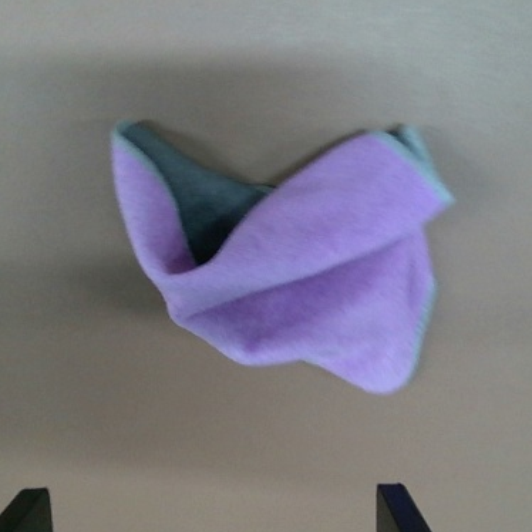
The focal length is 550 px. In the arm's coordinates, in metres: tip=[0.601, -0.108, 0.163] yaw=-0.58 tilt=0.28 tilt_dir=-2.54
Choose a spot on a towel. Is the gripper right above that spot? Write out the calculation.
Towel: pixel (309, 268)
Going straight down, the gripper lands at: (255, 319)
Gap right in the image ≈ 0.027 m
Gap up in the image ≈ 0.034 m
Image right, in the arm's axes = (cos(yaw), sin(yaw)) = (cos(-0.58), sin(-0.58)) = (0.836, -0.548)
Image up, in the arm's axes = (-sin(yaw), cos(yaw)) = (0.548, 0.836)
Move = gap right · image right + gap up · image up = 0.027 · (0.836, -0.548) + 0.034 · (0.548, 0.836) = (0.041, 0.014) m
Target = tip + move = (0.601, -0.108) + (0.041, 0.014) = (0.642, -0.094) m
Length of the move = √(0.041² + 0.014²) = 0.043 m
Lined up (within 0.02 m)? 0.043 ≥ 0.02, so no
